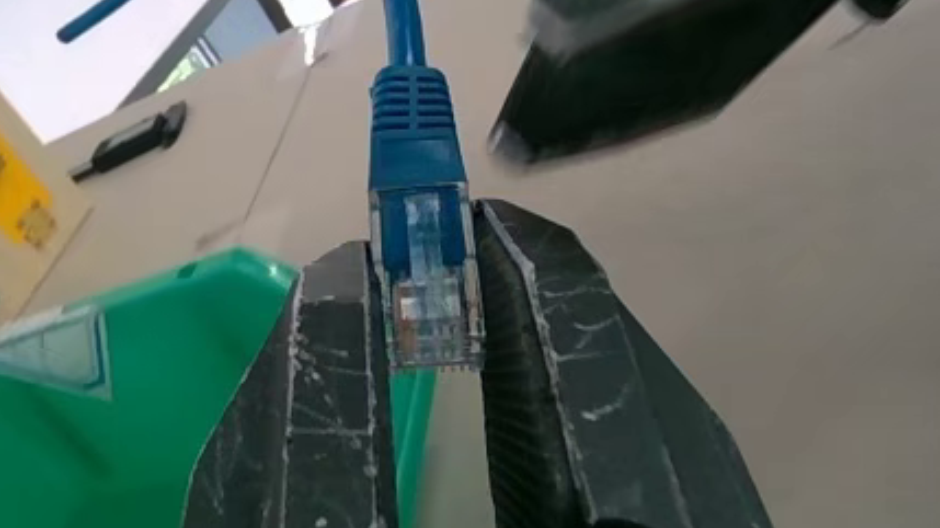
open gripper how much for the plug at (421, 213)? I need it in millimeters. 11 millimeters
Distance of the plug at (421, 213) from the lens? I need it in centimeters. 9.5 centimeters
